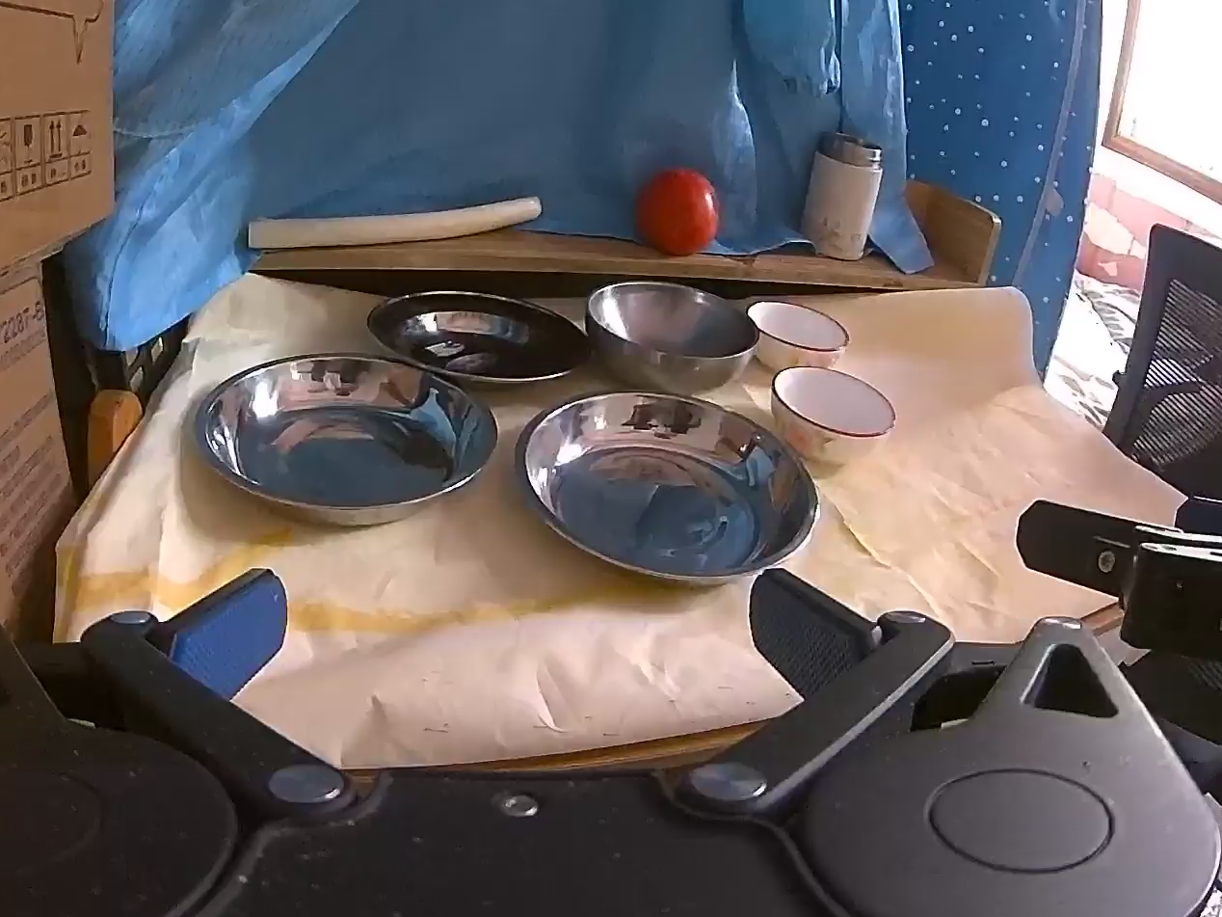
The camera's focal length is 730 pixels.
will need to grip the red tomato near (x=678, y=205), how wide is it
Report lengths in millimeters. 66 millimeters
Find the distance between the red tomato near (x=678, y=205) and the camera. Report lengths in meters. 0.560 meters
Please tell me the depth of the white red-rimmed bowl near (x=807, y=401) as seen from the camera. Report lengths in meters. 0.481 meters
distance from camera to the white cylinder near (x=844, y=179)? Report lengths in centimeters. 59.4 centimeters
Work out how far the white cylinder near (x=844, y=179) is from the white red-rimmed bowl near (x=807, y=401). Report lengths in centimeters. 24.9 centimeters
